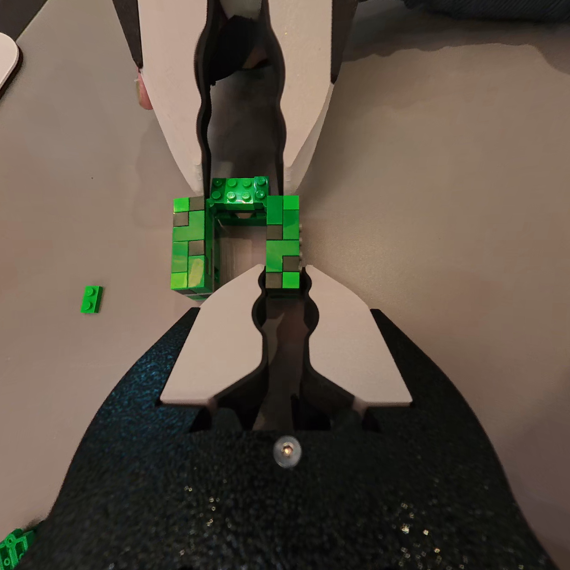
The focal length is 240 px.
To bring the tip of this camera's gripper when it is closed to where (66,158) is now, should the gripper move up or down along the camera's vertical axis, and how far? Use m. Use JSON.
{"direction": "up", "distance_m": 0.079}

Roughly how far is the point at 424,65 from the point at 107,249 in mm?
269

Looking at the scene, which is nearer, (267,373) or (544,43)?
(267,373)

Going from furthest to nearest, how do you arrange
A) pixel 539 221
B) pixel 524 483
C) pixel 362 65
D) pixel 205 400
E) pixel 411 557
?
pixel 362 65 → pixel 539 221 → pixel 524 483 → pixel 205 400 → pixel 411 557

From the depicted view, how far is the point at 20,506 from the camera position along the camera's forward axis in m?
0.117

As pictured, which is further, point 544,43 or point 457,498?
point 544,43

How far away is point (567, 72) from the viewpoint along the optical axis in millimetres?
185

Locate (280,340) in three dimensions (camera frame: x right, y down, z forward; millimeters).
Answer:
(-2, 32, 137)

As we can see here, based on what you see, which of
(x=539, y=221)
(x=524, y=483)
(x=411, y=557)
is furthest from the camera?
(x=539, y=221)

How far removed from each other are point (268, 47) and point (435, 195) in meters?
0.129

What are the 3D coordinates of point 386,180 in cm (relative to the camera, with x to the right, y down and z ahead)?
(6.9, -7.1, 16.3)

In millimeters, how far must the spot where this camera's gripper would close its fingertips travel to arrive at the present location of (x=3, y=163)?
209

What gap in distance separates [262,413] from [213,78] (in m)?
0.196

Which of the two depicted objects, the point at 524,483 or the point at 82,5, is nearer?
the point at 524,483

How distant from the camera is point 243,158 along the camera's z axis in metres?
0.167

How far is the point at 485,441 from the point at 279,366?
0.093m

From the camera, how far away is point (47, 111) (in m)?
0.176

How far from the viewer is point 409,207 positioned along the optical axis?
0.518 feet

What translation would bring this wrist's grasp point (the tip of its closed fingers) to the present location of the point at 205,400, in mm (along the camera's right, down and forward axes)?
(-21, 39, -82)

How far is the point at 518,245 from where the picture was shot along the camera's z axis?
0.151m

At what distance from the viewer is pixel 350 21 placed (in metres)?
0.099

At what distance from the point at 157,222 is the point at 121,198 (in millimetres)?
32

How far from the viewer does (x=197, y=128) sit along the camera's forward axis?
0.109 metres

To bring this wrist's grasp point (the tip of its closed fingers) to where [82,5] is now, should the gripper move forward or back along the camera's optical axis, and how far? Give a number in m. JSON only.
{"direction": "forward", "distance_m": 0.059}

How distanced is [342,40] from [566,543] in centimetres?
25.3

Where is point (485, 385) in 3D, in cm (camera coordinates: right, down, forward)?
(11.0, 5.5, 13.1)

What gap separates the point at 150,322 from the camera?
140 mm
